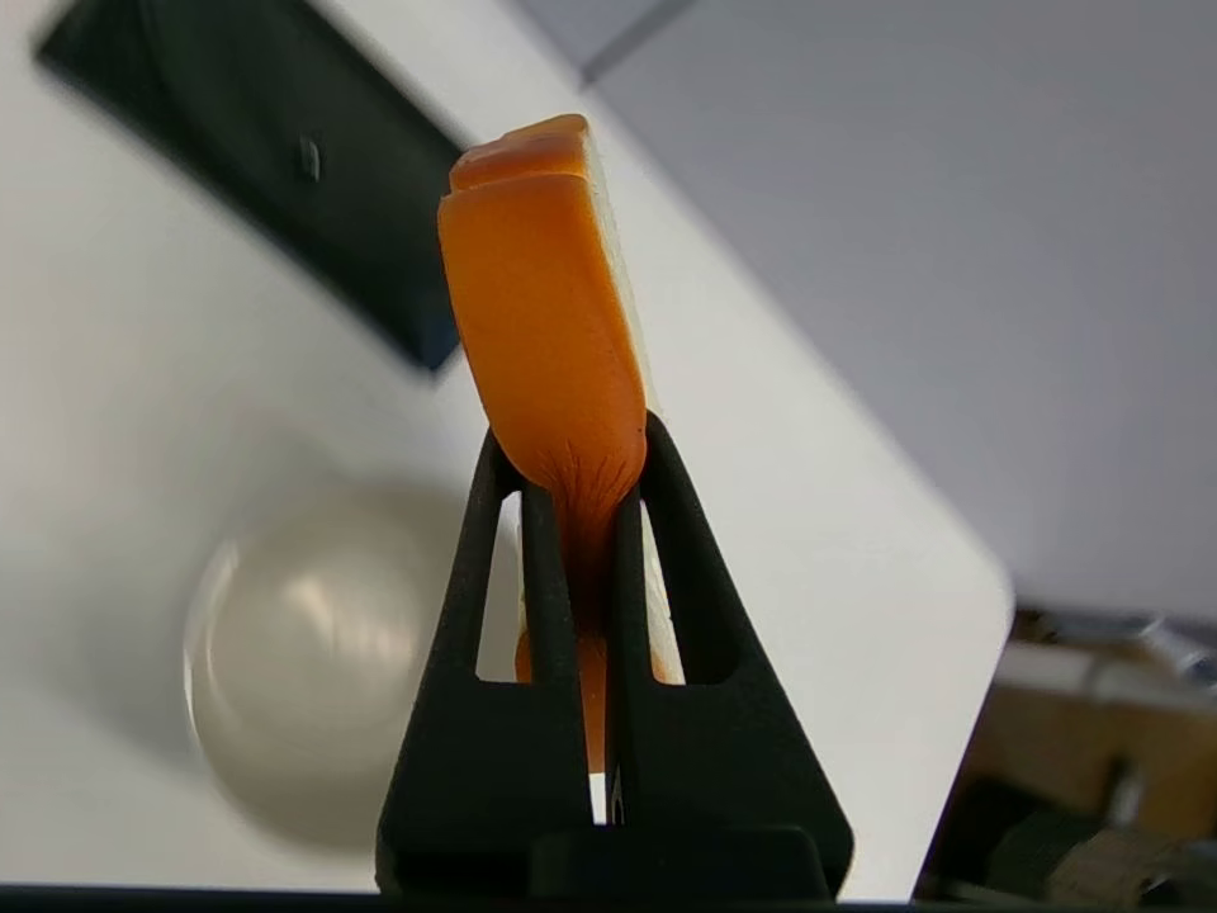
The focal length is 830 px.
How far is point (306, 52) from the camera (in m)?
0.28
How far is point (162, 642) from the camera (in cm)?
27.4
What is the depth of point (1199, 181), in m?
0.26
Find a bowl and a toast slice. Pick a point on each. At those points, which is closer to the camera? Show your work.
Bowl: pixel (312, 666), depth ≈ 28.5 cm
Toast slice: pixel (548, 318), depth ≈ 11.0 cm
Compare the depths: 11.0 < 28.5
Closer to the camera: toast slice
